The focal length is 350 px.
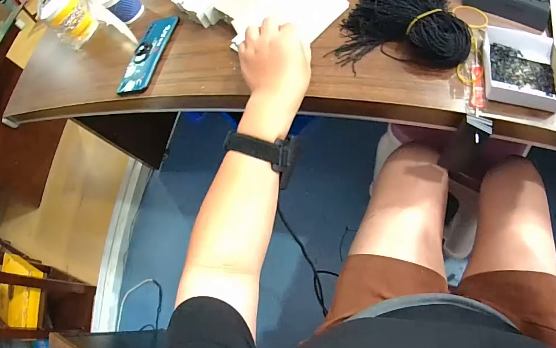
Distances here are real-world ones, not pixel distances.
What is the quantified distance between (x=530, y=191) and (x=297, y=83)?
0.374 meters

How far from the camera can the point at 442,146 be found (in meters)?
0.495

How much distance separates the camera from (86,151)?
5.282 feet

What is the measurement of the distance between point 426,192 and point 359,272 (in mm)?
154

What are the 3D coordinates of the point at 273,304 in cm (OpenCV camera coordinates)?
(-2.6, 42.7, 111.2)

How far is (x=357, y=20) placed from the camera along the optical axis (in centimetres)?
44.1

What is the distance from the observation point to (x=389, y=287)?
45.5cm

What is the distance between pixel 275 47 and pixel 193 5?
25.3cm

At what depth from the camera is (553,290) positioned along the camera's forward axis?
370mm

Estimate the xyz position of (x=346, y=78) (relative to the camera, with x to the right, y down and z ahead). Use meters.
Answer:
(0.082, -0.121, 0.427)

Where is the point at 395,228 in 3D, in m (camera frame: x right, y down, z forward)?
(0.167, 0.077, 0.478)

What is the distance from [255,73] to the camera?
39.3cm

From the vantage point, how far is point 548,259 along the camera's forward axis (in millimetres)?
389

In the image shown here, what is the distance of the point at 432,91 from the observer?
38.6 cm

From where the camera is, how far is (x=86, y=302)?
1317 millimetres

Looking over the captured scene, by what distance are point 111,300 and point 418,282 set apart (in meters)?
1.270

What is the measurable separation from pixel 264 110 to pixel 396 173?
0.789ft
